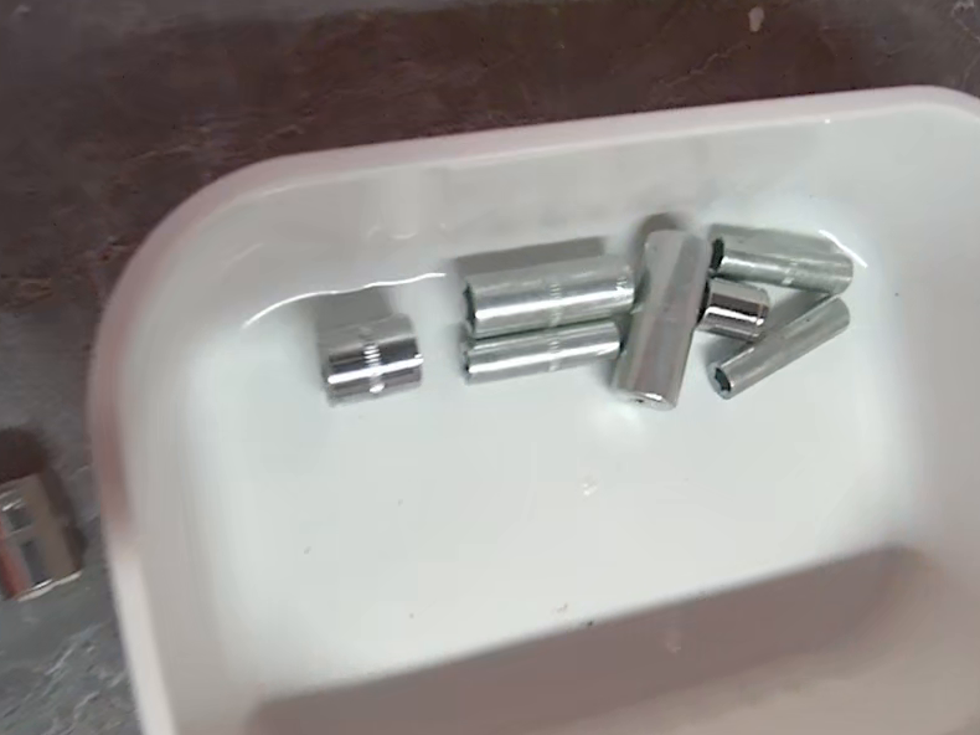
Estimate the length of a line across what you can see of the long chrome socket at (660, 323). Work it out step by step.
Real size ≈ 4.8 cm
Opposite edges: (642, 401), (683, 230)
Apparent size = √((683 - 642)² + (401 - 230)²) = 176 px
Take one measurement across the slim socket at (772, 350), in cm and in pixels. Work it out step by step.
Real size ≈ 5.0 cm
Opposite edges: (714, 385), (847, 307)
Apparent size = √((847 - 714)² + (385 - 307)²) = 154 px
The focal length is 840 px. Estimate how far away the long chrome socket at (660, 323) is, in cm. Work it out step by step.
Depth = focal length × real size / apparent size = 840 × 4.8 / 176 = 22.9 cm
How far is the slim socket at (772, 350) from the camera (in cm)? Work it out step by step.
Depth = focal length × real size / apparent size = 840 × 5.0 / 154 = 27.3 cm
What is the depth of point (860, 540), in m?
0.28
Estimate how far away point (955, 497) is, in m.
0.26
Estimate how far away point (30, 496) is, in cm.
20.6
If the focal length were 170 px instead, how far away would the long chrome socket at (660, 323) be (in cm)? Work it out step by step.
Depth = focal length × real size / apparent size = 170 × 4.8 / 176 = 4.6 cm
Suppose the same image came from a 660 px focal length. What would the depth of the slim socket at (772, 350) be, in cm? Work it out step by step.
Depth = focal length × real size / apparent size = 660 × 5.0 / 154 = 21.4 cm
